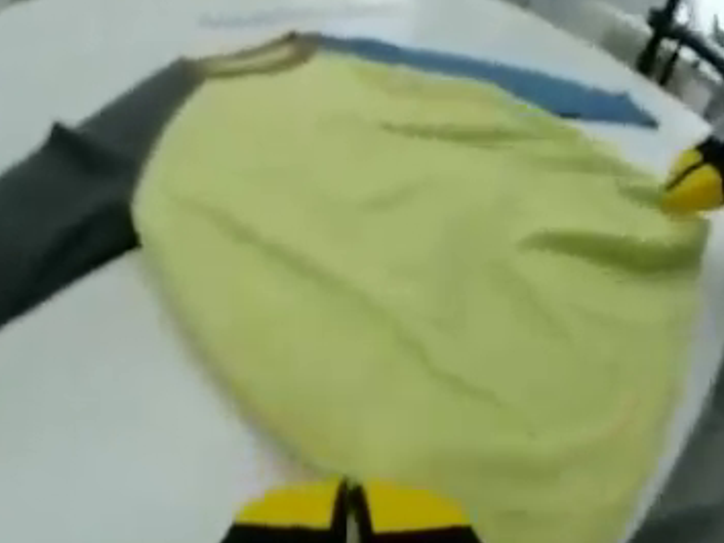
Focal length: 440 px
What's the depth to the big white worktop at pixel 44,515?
about 106 mm
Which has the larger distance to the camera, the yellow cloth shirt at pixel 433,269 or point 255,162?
point 255,162
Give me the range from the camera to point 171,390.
about 151 mm
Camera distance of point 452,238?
about 224 mm
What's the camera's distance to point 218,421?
about 147 mm
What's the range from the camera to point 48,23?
about 449 mm
